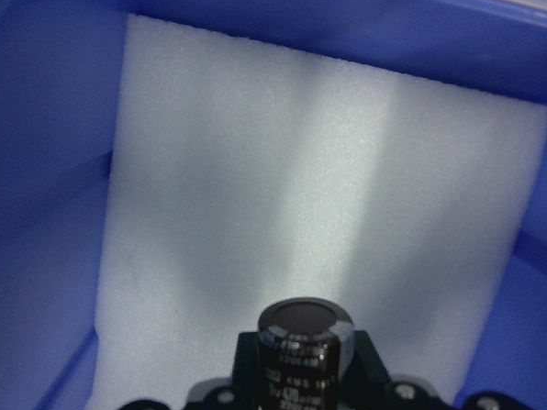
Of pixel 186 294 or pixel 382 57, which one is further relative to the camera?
pixel 186 294

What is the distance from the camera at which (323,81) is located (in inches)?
7.55

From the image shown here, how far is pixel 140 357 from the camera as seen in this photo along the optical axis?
0.747 ft

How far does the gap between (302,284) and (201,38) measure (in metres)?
0.128

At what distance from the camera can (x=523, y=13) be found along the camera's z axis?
0.472ft

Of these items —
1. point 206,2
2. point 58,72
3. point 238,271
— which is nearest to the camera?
point 58,72

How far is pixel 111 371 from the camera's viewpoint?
0.752 feet

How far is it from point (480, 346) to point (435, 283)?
0.148ft

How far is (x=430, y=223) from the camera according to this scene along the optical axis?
0.212 metres

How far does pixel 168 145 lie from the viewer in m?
0.198

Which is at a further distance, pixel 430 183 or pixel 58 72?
pixel 430 183

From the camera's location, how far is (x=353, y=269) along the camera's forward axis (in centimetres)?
21.7

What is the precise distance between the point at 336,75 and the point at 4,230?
5.69 inches

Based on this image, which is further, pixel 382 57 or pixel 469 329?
pixel 469 329

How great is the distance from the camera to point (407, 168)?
20.4 centimetres

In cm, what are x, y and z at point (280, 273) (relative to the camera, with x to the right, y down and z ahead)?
(0.4, 3.5, 21.7)

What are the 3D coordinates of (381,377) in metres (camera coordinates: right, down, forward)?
(0.031, 0.050, 0.123)

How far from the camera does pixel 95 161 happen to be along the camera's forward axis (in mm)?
186

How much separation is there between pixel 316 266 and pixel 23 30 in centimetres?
15.7

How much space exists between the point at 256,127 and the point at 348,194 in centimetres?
5.5

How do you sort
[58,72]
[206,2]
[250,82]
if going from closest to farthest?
[58,72]
[206,2]
[250,82]

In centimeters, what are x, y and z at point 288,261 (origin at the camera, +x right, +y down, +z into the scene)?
(0.8, 2.9, 21.5)

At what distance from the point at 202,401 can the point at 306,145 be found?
123 mm
